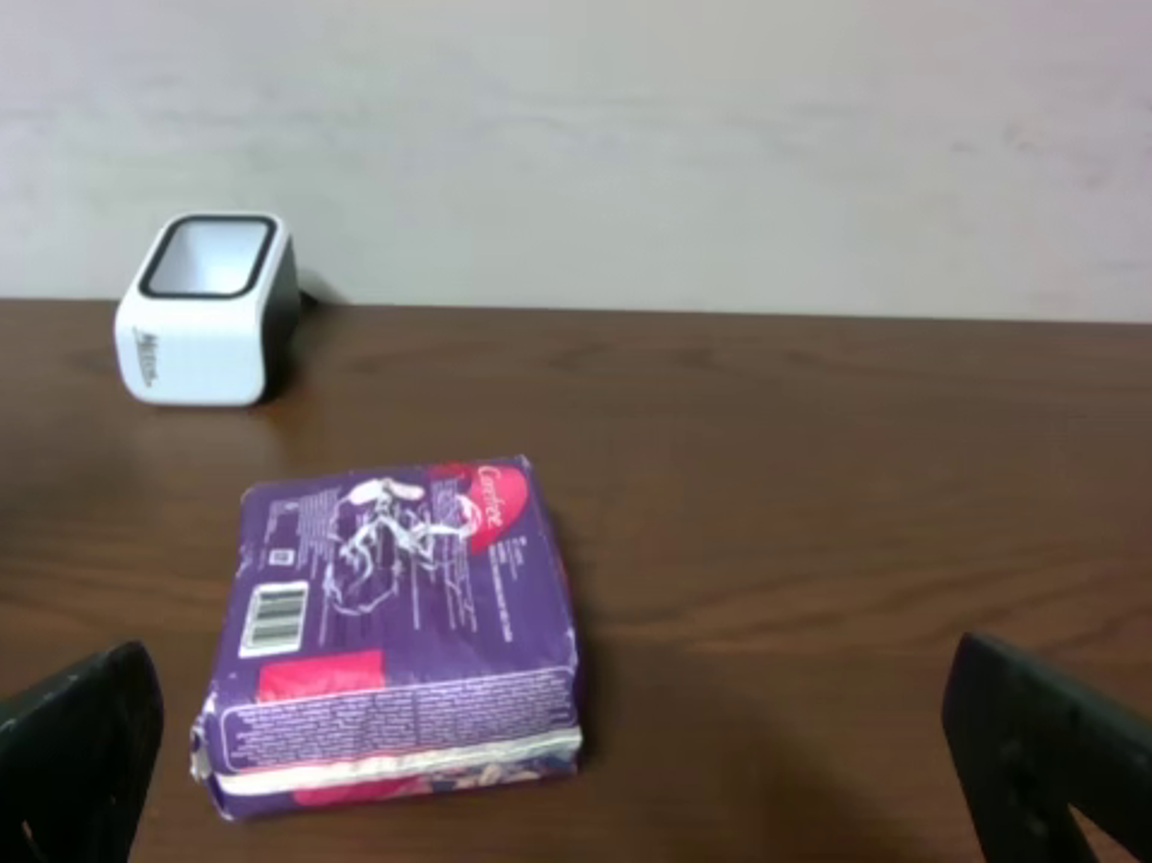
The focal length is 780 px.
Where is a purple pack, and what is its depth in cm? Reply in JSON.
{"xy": [402, 626], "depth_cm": 23.8}
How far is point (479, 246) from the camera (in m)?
0.577
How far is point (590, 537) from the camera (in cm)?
37.2
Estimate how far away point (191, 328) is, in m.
0.442
